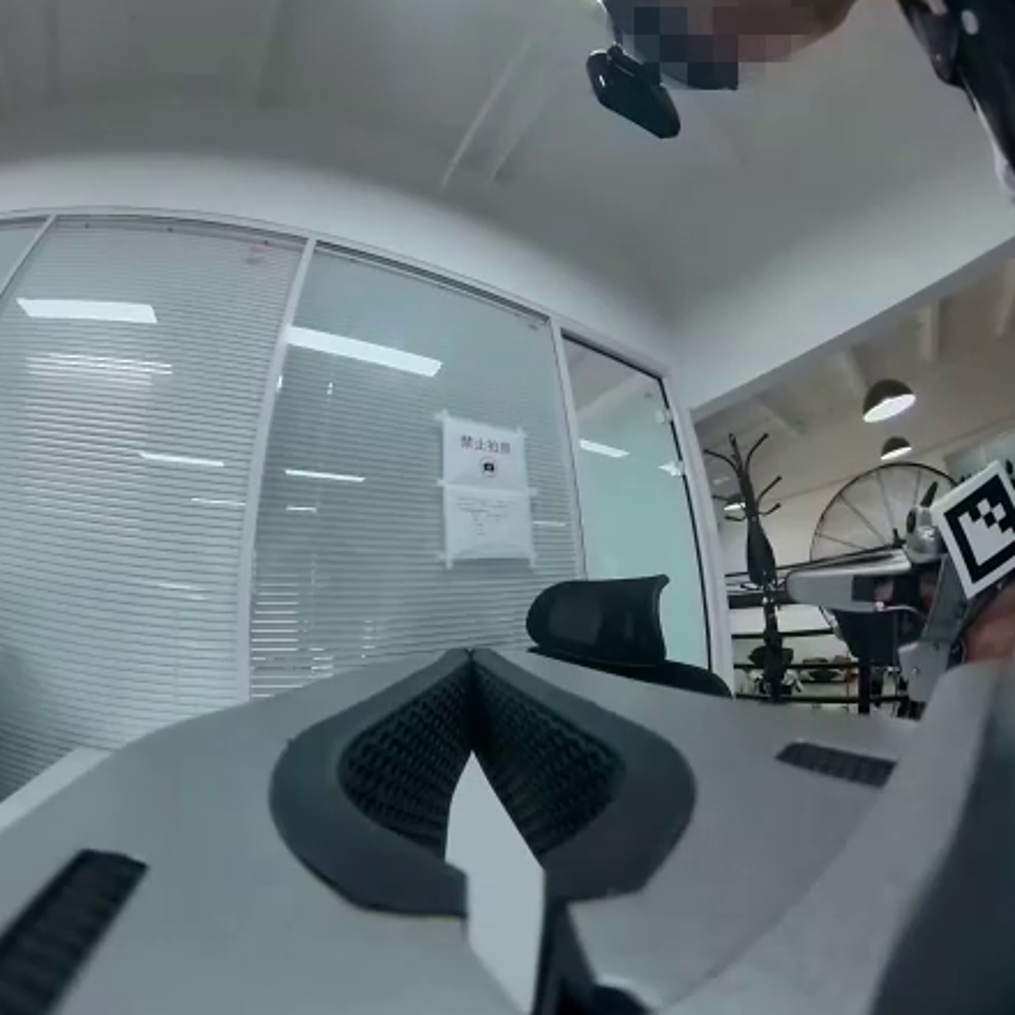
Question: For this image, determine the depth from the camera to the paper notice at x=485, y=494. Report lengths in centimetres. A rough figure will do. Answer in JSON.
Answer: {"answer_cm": 109}

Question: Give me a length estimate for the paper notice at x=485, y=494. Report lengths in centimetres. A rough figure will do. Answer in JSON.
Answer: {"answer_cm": 44}

